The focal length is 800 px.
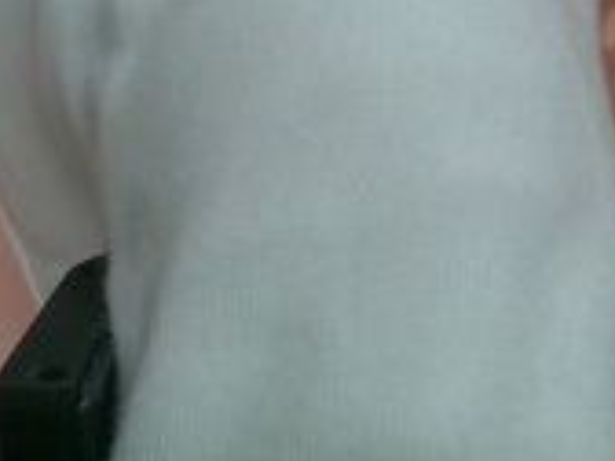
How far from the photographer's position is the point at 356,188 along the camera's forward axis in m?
0.061

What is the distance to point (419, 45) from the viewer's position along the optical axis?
0.212 feet

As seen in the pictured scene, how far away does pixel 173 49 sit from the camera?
0.230ft

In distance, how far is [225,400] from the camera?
5.7 centimetres

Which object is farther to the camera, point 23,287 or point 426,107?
point 23,287

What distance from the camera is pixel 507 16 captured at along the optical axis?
6.8 centimetres

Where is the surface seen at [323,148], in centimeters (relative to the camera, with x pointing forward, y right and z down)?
(6.2, 0.1, -0.6)

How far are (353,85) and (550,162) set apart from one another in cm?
1.6

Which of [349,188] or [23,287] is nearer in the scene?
[349,188]

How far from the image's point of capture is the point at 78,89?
7.9cm

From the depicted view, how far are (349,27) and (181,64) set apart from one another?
15 mm

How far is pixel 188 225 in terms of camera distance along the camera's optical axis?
0.210 ft

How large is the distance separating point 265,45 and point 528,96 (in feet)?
0.071

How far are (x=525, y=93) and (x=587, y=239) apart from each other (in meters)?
0.013

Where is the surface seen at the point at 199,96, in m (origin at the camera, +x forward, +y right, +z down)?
(0.067, -0.009, -0.011)

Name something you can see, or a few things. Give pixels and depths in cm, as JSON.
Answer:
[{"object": "white cloth", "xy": [360, 243], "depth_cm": 5.9}]

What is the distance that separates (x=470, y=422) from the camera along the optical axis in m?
0.054
